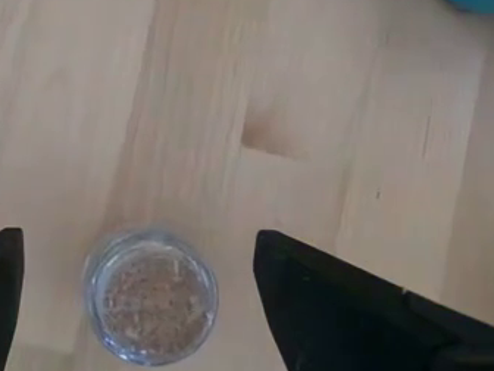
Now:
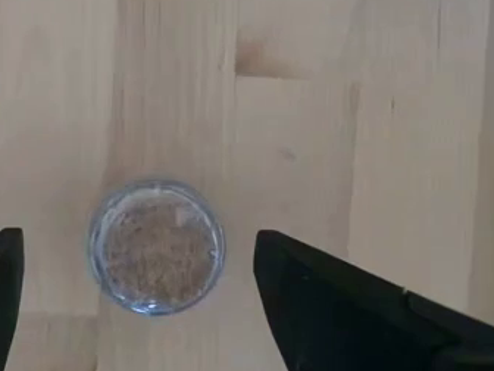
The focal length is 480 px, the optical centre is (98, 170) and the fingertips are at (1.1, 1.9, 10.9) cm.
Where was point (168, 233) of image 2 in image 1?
[168, 289]
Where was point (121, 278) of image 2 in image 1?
[117, 326]
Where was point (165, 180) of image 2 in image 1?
[165, 234]
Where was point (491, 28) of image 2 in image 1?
[472, 138]
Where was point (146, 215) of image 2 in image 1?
[150, 268]
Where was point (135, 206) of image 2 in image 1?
[141, 258]
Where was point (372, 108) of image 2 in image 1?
[359, 195]
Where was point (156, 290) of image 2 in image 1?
[148, 341]
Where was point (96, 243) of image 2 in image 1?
[95, 287]
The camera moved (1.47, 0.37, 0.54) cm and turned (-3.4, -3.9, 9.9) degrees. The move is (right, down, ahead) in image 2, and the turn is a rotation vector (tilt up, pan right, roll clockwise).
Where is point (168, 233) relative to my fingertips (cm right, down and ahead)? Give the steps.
In image 1: (168, 289)
Lens distortion: small
Corrected for the turn = (168, 289) rotated by (3.4, 3.9, -9.9) degrees = (218, 244)
Disparity in x = 218 - 168 = 50 px
Pixels from centre = 218 - 98 = 120 px
Depth = (focal length * move right - pixels from centre * move ahead) / disparity = (480 * 1.47 - 120 * 0.54) / 50 = (705.6 - 64.8) / 50 = 640.8 / 50 = 12.8 cm
Right of the camera = (x - centre x) * depth / focal length = (168 - 98) * 12.8 / 480 = 1.9 cm
Down from the camera = (y - centre y) * depth / focal length = (233 - 170) * 12.8 / 480 = 1.7 cm
Offset = (right, down, depth) - fingertips = (1.9, 1.7, 12.8) - (1.1, 1.9, 10.9) = (0.8, -0.2, 1.9) cm
Between the fingers? no
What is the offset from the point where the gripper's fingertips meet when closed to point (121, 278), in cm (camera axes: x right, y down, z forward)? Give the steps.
In image 1: (117, 326)
Lens distortion: small
Corrected for the turn = (117, 326) rotated by (3.4, 3.9, -9.9) degrees = (173, 288)
Disparity in x = 173 - 121 = 52 px
Pixels from centre = 173 - 98 = 75 px
Depth = (focal length * move right - pixels from centre * move ahead) / disparity = (480 * 1.47 - 75 * 0.54) / 52 = (705.6 - 40.5) / 52 = 665.1 / 52 = 12.8 cm
Right of the camera = (x - centre x) * depth / focal length = (121 - 98) * 12.8 / 480 = 0.6 cm
Down from the camera = (y - centre y) * depth / focal length = (278 - 170) * 12.8 / 480 = 2.9 cm
Offset = (right, down, depth) - fingertips = (0.6, 2.9, 12.8) - (1.1, 1.9, 10.9) = (-0.5, 1.0, 1.9) cm
Between the fingers? maybe
